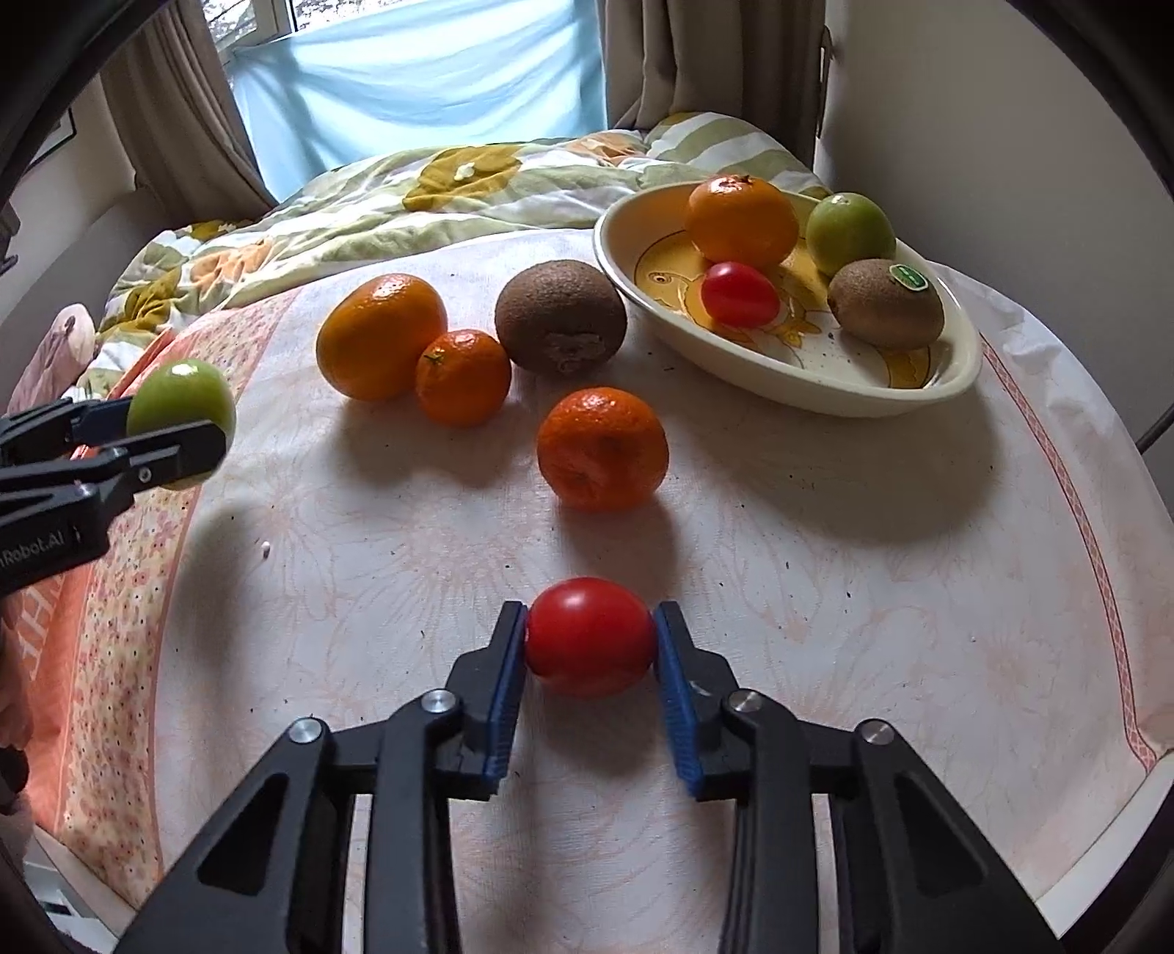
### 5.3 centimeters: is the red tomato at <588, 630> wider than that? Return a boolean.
False

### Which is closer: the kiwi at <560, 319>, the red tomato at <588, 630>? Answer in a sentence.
In the comparison between the kiwi at <560, 319> and the red tomato at <588, 630>, the closer to the camera is the red tomato.

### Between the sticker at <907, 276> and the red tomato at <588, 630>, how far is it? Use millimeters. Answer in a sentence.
Taking depth into account, the red tomato at <588, 630> and the sticker at <907, 276> are 205 millimeters apart.

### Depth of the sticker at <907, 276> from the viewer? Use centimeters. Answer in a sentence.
Seen from the camera, the sticker at <907, 276> lies at a depth of 14.9 centimeters.

